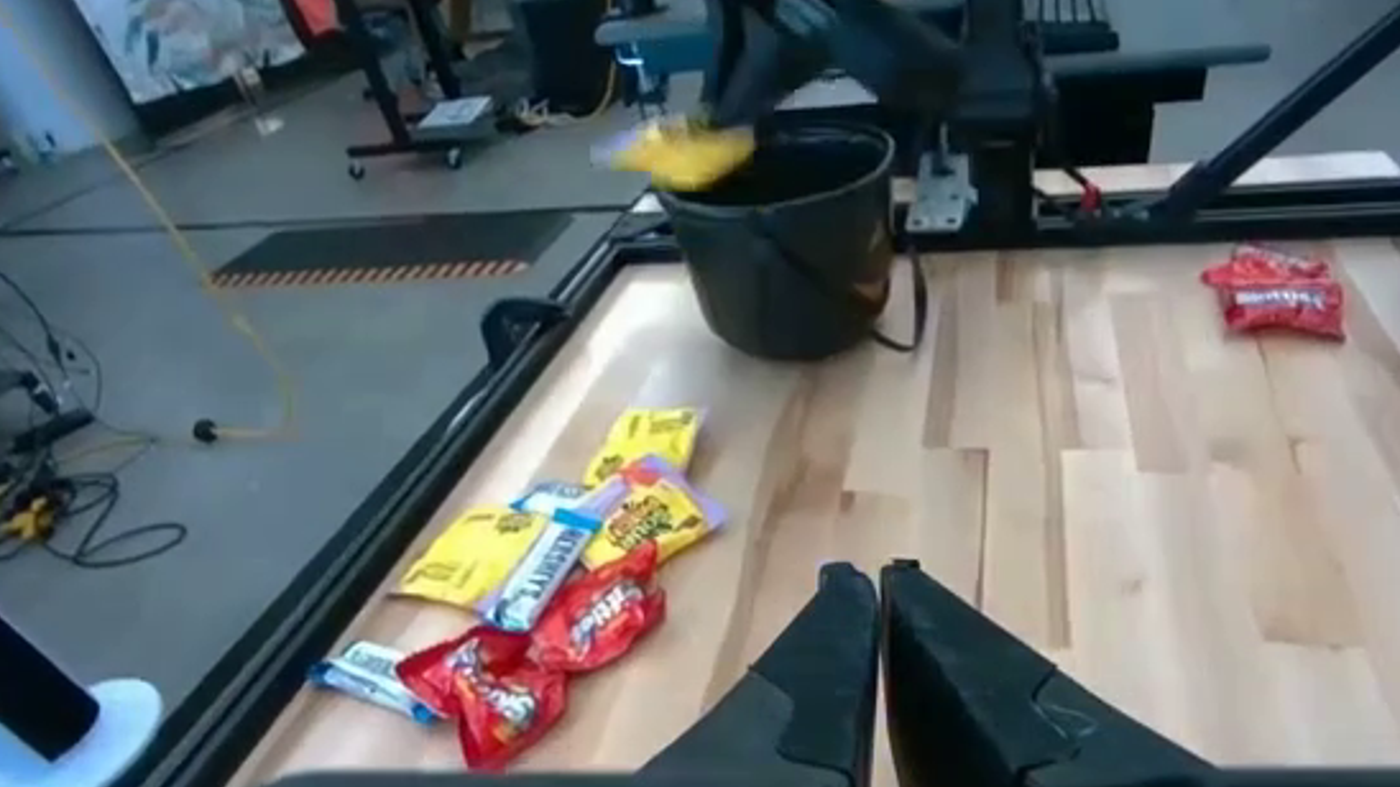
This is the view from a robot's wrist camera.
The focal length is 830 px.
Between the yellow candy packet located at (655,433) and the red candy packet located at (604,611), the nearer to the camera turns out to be the red candy packet.
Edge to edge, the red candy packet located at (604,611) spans 7.0 centimeters.
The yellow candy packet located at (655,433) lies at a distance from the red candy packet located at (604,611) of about 16.3 centimeters.
